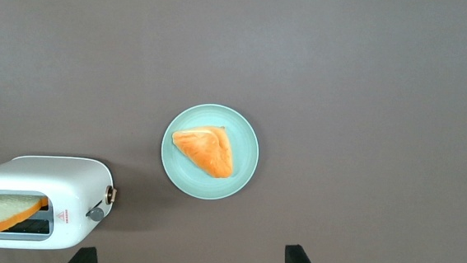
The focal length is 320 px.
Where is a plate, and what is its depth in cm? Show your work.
Position in the image: (186, 175)
Edges: (161, 151), (258, 151)
Span in pixels = 258 − 161 = 97 px
Actual span ≈ 20.0 cm
Depth = focal length × actual span ÷ span in pixels = 320 × 20.0 ÷ 97 = 66.0 cm
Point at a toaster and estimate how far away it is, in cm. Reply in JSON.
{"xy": [76, 185], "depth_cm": 54.4}
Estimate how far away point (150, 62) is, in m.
0.653
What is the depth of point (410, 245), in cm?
70.6
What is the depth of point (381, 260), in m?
0.711
